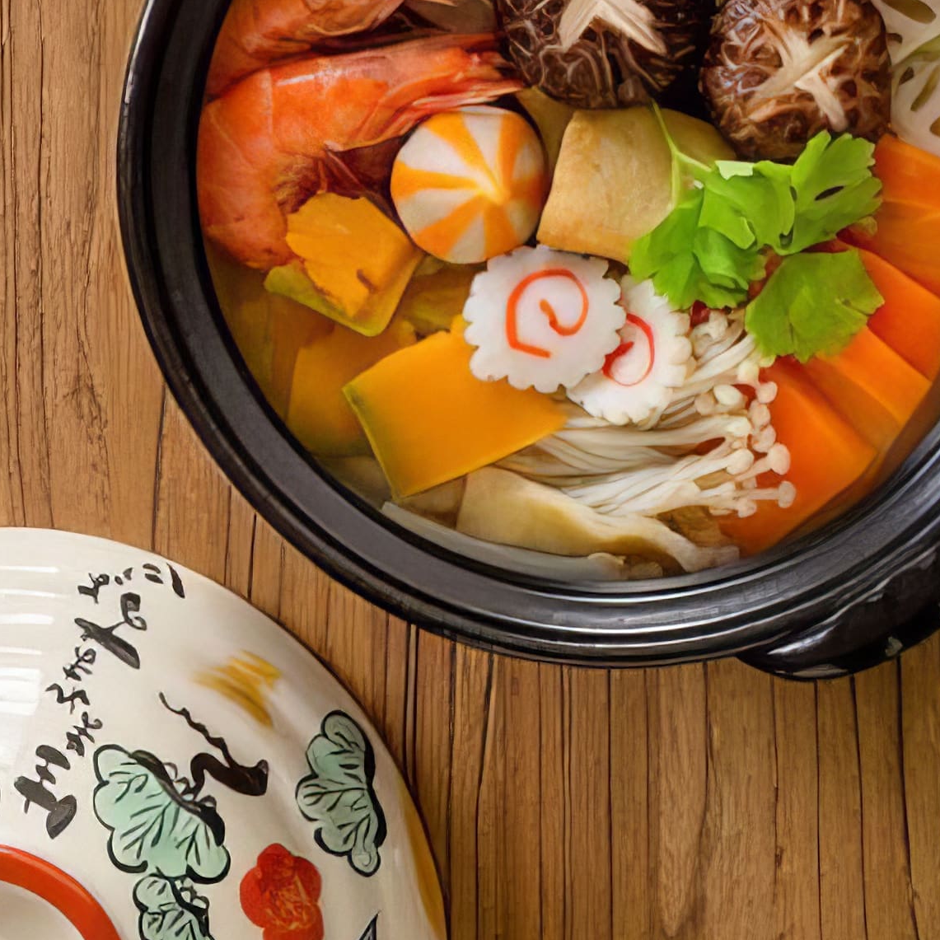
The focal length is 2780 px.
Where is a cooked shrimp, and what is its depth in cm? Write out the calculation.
Position in the image: (322, 126)
Opposite edges: (196, 200), (490, 35)
Size in the image = √((490 - 196)² + (200 - 35)²) = 337 px
True size ≈ 8.0 cm
Distance from the camera = focal length × true size / size in the image = 2780 × 8.0 / 337 = 66.0 cm
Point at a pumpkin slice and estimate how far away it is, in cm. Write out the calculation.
Position in the image: (443, 415)
Opposite edges: (349, 408), (564, 420)
Size in the image = √((564 - 349)² + (420 - 408)²) = 215 px
True size ≈ 5.1 cm
Distance from the camera = focal length × true size / size in the image = 2780 × 5.1 / 215 = 65.9 cm
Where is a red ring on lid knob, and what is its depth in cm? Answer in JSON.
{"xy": [82, 927], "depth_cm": 60.7}
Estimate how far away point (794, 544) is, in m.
0.65
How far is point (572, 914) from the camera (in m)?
0.74
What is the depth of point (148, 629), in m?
0.69
